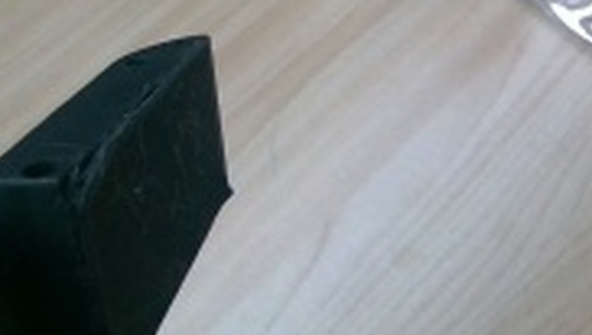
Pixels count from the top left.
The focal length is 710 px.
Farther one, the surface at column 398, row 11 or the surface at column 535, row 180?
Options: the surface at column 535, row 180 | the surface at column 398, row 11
the surface at column 398, row 11

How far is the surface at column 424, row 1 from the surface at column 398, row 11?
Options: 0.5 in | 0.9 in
0.5 in

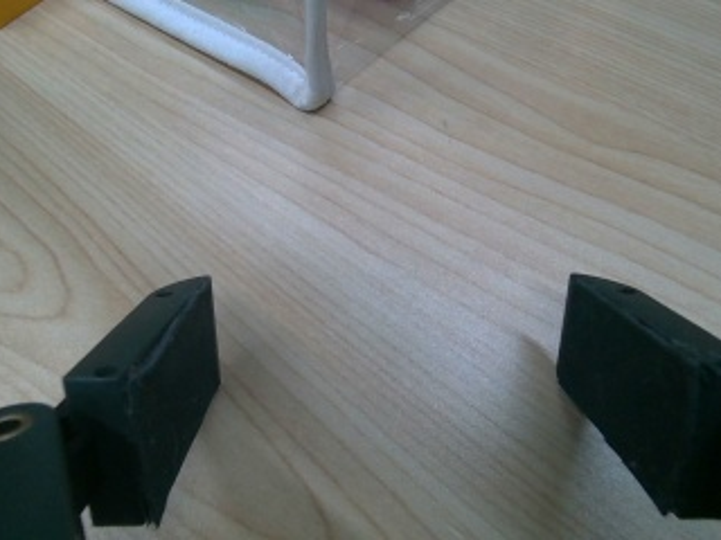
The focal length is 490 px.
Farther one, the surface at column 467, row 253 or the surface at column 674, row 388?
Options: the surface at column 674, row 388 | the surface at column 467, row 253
the surface at column 467, row 253

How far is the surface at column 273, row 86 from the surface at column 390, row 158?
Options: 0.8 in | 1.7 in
1.7 in

